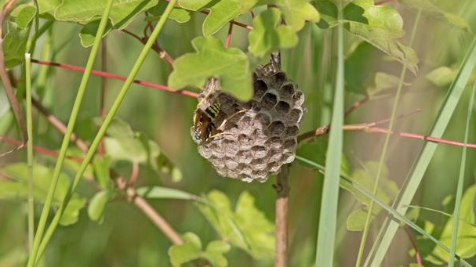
Input: need width of the reddish plant stem at (115, 77)
(Unit: cm)
Output: 0.1
Input: Give me the depth of the blade of grass at (411, 224). (Unit: cm)
Output: 17.7
Input: Tell me the distance between the plant stem at (29, 155) and the reddish plant stem at (115, 77). (Unit: cm)
Output: 4.2
